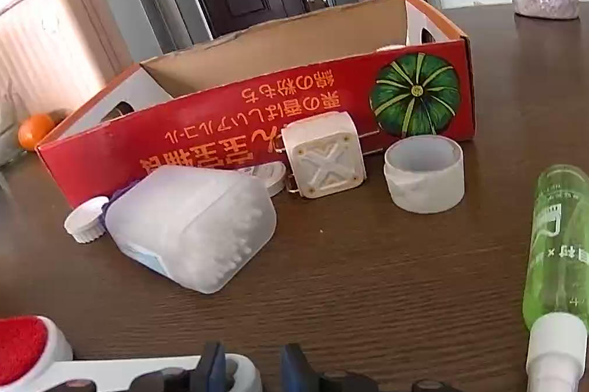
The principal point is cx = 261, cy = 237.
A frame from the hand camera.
Along the camera axes (x right, y down, z forward), how far is the green spray bottle from the camera in each direction? Give signed values in meters.

[0.113, 0.002, 0.130]

Give three numbers, x, y, z, in meters: the position of the handle relative to the camera, with axes x right, y down, z forward.

[-0.005, 0.049, 0.153]

